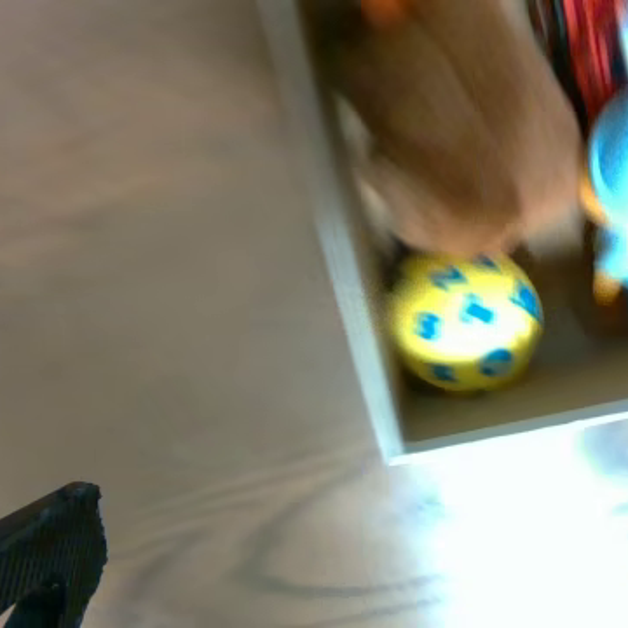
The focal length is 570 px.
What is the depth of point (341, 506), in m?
0.313
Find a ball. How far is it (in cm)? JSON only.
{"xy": [463, 302], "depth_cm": 22.6}
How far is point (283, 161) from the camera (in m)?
0.292
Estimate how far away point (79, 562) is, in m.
0.089
